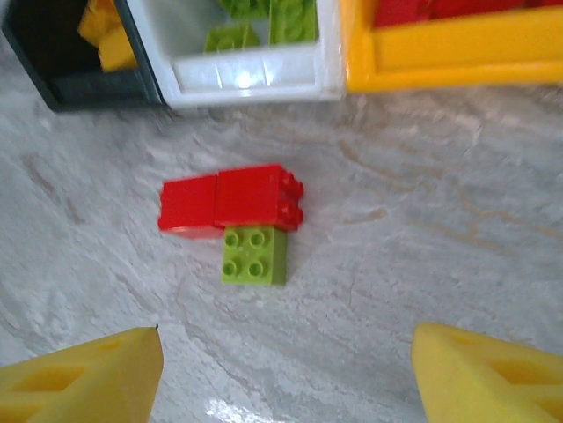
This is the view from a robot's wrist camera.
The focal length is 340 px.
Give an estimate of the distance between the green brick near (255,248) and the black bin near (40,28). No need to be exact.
Approximately 24 centimeters
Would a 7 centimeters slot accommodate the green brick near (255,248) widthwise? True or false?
True
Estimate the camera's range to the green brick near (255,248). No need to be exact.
Approximately 19 centimeters
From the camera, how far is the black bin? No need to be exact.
Approximately 26 centimeters
